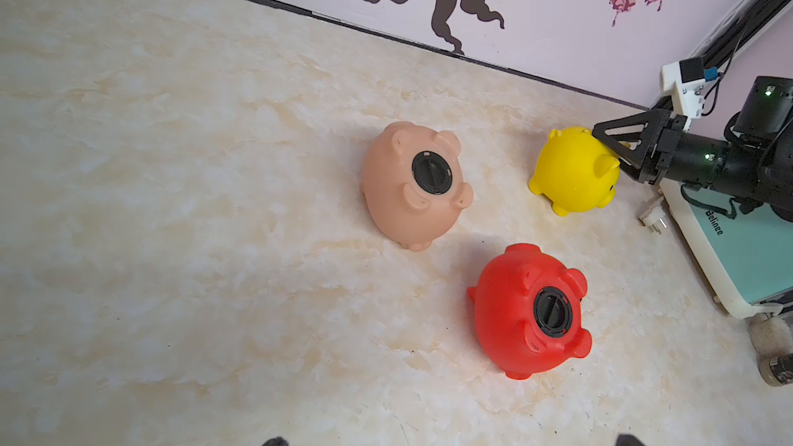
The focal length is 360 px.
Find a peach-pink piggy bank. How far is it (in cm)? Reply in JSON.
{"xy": [417, 192], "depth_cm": 33.0}
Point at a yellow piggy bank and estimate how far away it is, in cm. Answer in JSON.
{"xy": [577, 165], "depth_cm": 46.6}
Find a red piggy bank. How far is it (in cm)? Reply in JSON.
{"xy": [527, 294], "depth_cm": 31.7}
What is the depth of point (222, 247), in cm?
33.3
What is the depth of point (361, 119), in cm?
47.2
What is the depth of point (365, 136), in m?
0.461
